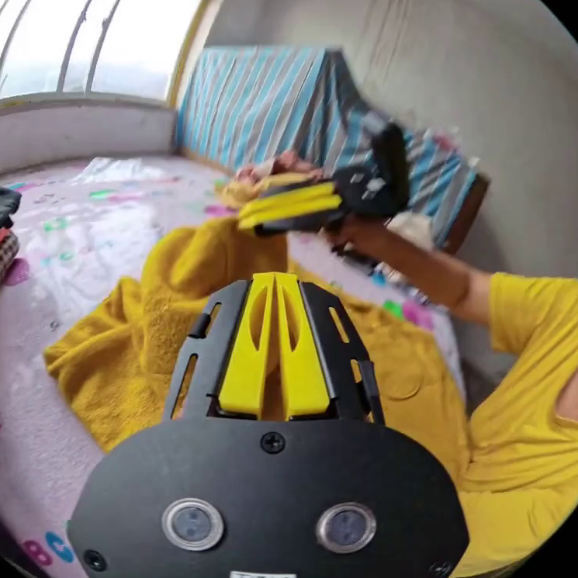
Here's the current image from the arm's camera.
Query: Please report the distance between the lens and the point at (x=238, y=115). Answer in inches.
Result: 44.1 in
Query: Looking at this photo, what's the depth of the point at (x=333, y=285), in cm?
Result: 63.1 cm
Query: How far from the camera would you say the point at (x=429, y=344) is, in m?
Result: 0.477 m
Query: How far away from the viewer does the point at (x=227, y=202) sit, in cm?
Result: 86.0 cm
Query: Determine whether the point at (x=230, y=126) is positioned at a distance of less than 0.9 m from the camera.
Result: no
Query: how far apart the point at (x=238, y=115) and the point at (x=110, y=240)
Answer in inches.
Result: 48.5 in
